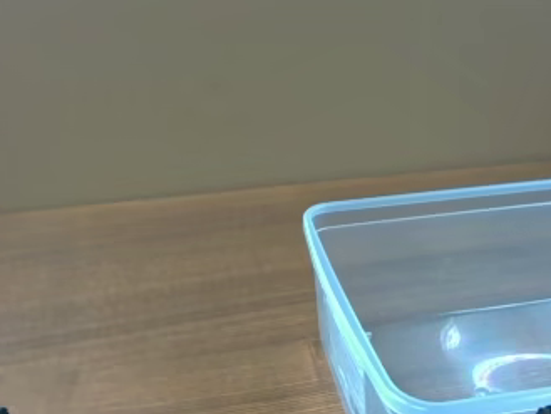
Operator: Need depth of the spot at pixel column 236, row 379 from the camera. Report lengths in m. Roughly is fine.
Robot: About 0.35 m.
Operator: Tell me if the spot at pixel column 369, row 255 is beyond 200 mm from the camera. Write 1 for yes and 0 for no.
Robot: 1
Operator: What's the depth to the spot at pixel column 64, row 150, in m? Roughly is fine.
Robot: About 0.58 m.
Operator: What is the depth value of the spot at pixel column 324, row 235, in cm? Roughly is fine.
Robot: About 33 cm.
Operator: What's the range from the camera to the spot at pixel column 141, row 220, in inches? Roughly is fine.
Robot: About 22 in.
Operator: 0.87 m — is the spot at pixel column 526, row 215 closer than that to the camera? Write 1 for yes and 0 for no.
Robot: 1
